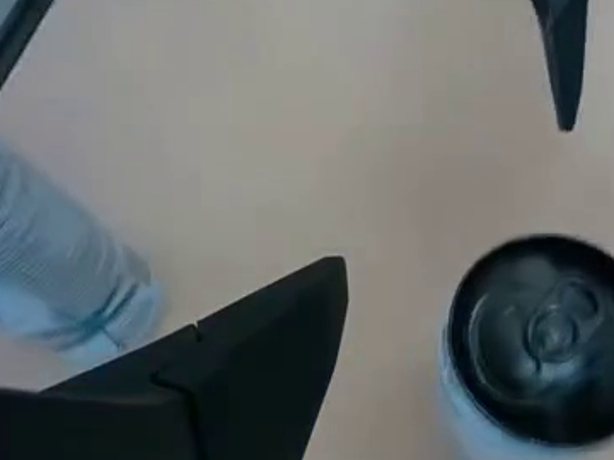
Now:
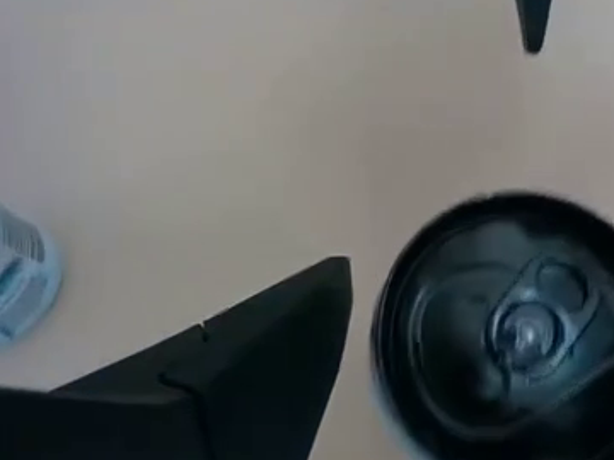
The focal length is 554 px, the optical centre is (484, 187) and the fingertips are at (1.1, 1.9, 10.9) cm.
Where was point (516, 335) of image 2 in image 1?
[545, 335]
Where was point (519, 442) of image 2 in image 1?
[546, 408]
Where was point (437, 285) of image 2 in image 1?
[488, 300]
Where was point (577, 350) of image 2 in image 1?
[589, 346]
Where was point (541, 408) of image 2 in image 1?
[563, 385]
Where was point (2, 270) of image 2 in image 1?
[125, 292]
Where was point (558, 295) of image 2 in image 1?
[576, 309]
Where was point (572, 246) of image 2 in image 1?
[587, 275]
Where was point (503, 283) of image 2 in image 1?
[536, 300]
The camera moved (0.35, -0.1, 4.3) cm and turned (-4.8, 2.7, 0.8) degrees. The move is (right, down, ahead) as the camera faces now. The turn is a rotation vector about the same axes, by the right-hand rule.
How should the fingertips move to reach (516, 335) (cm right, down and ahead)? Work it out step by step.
Same point in image 1: (545, 335)
Lens distortion: small
With the camera's turn undone = (545, 335) rotated by (4.8, -2.7, -0.8) degrees = (519, 285)
Shift in y = 285 − 335 = -50 px
Pixels from centre = 285 − 187 = 98 px
Depth = (focal length × move down − pixels from centre × move ahead) ÷ shift = (554 × (-0.1) − 98 × 4.3) ÷ (-50) = (-55.4 − 421.4) ÷ (-50) = -476.8 ÷ (-50) = 9.5 cm
Right of the camera = (x − centre x) × depth ÷ focal length = (516 − 484) × 9.5 ÷ 554 = 0.5 cm
Down from the camera = (y − centre y) × depth ÷ focal length = (335 − 187) × 9.5 ÷ 554 = 2.5 cm
Offset = (right, down, depth) − fingertips = (0.5, 2.5, 9.5) − (1.1, 1.9, 10.9) = (-0.6, 0.6, -1.4) cm
Between the fingers? yes
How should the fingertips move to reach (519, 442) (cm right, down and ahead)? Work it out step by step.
Same point in image 1: (546, 408)
Lens distortion: small
With the camera's turn undone = (546, 408) rotated by (4.8, -2.7, -0.8) degrees = (521, 354)
Shift in y = 354 − 442 = -88 px
Pixels from centre = 354 − 187 = 167 px
Depth = (focal length × move down − pixels from centre × move ahead) ÷ shift = (554 × (-0.1) − 167 × 4.3) ÷ (-88) = (-55.4 − 718.1) ÷ (-88) = -773.5 ÷ (-88) = 8.8 cm
Right of the camera = (x − centre x) × depth ÷ focal length = (519 − 484) × 8.8 ÷ 554 = 0.6 cm
Down from the camera = (y − centre y) × depth ÷ focal length = (442 − 187) × 8.8 ÷ 554 = 4.1 cm
Offset = (right, down, depth) − fingertips = (0.6, 4.1, 8.8) − (1.1, 1.9, 10.9) = (-0.5, 2.2, -2.1) cm
Between the fingers? maybe
